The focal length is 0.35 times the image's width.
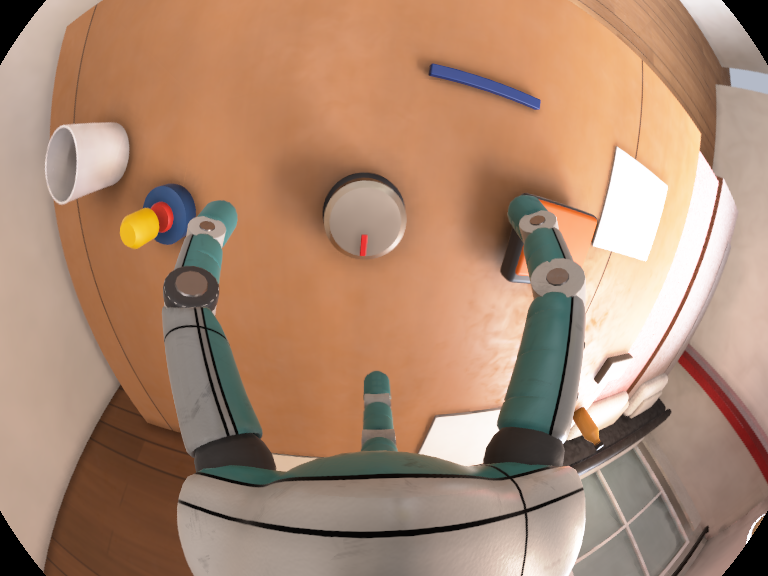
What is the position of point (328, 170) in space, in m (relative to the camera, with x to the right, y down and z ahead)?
(-0.059, -0.124, 0.260)

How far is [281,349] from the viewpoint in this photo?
0.37 m

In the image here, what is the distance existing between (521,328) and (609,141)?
0.34 meters

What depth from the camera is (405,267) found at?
0.33m

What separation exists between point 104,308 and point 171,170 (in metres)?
0.32

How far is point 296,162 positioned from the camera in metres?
0.25

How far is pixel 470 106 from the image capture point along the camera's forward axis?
237mm

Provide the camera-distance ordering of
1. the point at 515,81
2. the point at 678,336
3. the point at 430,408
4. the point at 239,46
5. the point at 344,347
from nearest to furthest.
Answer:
the point at 239,46 < the point at 515,81 < the point at 344,347 < the point at 430,408 < the point at 678,336

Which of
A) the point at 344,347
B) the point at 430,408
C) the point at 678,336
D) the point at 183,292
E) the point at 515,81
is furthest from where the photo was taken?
the point at 678,336

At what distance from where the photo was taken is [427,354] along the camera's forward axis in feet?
1.31

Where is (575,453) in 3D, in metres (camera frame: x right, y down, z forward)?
(1.305, 1.128, 1.245)

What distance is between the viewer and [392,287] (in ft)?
1.10

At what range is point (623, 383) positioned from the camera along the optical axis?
1243 millimetres

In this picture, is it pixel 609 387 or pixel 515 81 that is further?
pixel 609 387

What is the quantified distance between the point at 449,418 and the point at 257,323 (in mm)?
405

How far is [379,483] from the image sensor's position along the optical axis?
0.91 inches

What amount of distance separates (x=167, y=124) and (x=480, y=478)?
38.5cm

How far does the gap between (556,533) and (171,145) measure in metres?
0.40

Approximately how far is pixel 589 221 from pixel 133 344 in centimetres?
76.1

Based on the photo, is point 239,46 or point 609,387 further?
point 609,387

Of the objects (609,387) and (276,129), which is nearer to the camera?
(276,129)

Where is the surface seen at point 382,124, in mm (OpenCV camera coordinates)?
(-2, -169, 242)

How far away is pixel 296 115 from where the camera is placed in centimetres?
22.6
